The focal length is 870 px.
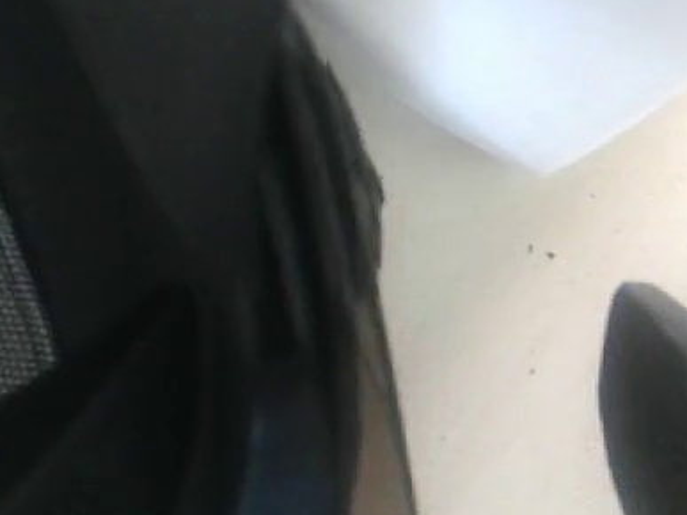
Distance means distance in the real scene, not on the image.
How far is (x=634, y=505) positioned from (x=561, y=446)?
0.111 m

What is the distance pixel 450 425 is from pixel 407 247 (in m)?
0.045

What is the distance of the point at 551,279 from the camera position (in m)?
0.223

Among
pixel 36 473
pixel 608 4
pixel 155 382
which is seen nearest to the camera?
pixel 36 473

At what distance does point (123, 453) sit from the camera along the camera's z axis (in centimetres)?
9.4

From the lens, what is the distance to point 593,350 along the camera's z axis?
22.0 cm

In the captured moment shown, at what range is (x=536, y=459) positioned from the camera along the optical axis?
0.219 m

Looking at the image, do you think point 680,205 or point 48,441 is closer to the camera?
point 48,441

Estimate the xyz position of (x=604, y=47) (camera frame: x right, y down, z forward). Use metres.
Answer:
(0.055, -0.044, 0.176)

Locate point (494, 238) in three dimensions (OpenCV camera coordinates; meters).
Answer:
(0.039, -0.005, 0.226)

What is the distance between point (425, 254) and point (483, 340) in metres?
0.026

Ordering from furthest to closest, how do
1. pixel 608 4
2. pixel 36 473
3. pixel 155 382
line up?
pixel 608 4 > pixel 155 382 > pixel 36 473

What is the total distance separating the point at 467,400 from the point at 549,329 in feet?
0.089

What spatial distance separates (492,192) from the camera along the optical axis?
0.749ft

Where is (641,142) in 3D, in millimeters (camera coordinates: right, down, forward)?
(79, -30, 224)

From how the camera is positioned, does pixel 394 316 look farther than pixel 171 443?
Yes

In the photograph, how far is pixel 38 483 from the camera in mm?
72

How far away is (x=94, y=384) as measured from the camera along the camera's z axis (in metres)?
0.088

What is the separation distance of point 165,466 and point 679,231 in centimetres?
15.8

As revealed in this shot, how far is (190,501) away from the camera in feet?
0.405

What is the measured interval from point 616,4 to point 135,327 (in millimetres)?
116

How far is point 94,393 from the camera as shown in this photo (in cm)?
8.7
